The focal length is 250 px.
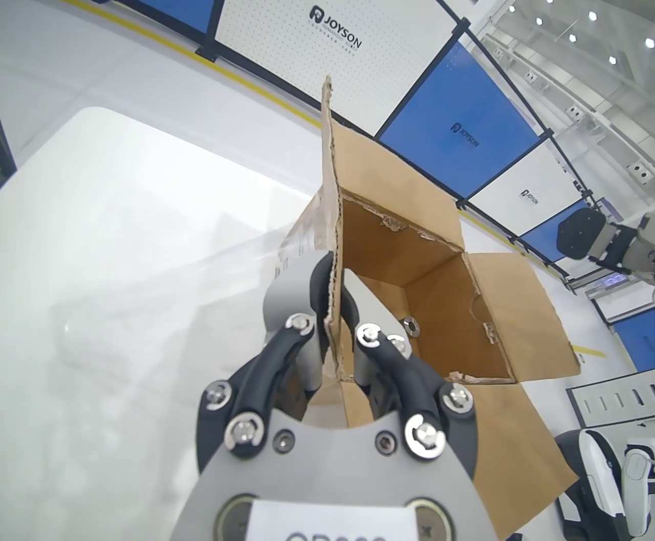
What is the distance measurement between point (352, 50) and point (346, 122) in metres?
0.536

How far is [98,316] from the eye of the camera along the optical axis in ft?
0.820

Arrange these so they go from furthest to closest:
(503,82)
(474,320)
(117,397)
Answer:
(503,82), (474,320), (117,397)

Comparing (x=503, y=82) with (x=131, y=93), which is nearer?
(x=131, y=93)

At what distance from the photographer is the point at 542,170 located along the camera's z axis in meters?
2.608

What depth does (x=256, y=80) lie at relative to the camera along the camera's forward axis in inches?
74.57

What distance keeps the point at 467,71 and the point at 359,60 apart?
2.872 ft

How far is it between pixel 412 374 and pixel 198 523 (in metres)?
0.063

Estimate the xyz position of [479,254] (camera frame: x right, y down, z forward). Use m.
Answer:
(0.265, -0.028, 0.443)

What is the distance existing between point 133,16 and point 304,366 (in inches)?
103.86

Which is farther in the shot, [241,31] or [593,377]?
[593,377]

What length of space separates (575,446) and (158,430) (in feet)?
7.603

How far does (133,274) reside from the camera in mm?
288

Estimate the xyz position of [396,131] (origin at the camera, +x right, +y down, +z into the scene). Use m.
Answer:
(0.580, -1.294, 2.256)

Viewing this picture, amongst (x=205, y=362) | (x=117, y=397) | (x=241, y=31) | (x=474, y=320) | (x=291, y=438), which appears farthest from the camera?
(x=241, y=31)

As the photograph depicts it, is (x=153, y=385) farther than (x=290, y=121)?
No

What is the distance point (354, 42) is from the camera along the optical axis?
5.518 feet

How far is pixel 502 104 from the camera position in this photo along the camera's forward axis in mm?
2045

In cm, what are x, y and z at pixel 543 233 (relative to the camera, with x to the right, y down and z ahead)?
(302.6, -53.8, 342.7)

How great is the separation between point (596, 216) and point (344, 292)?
33.8cm

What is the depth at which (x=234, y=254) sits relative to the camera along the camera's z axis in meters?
0.375

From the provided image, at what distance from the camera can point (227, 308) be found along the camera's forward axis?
329mm

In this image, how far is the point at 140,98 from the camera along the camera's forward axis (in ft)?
3.862
